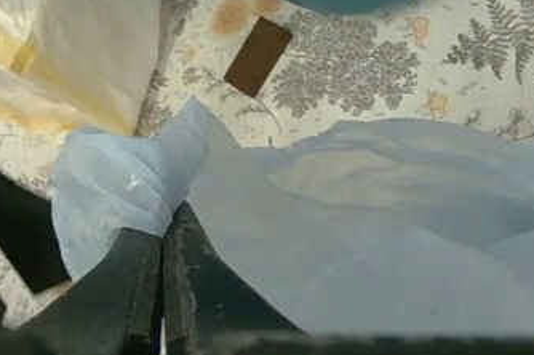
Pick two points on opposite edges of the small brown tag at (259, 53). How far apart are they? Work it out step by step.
True size ~ 5.9 cm
Endpoints: (238, 88), (277, 24)
Apparent size = sqrt((277 - 238)**2 + (88 - 24)**2) = 75 px
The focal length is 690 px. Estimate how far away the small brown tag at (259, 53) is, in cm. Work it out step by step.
Distance = focal length * true size / apparent size = 690 * 5.9 / 75 = 54.3 cm
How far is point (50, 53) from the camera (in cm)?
53.6
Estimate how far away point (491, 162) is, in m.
0.361
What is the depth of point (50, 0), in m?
0.531
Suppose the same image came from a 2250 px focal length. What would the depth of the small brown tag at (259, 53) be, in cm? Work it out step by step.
Distance = focal length * true size / apparent size = 2250 * 5.9 / 75 = 177.0 cm
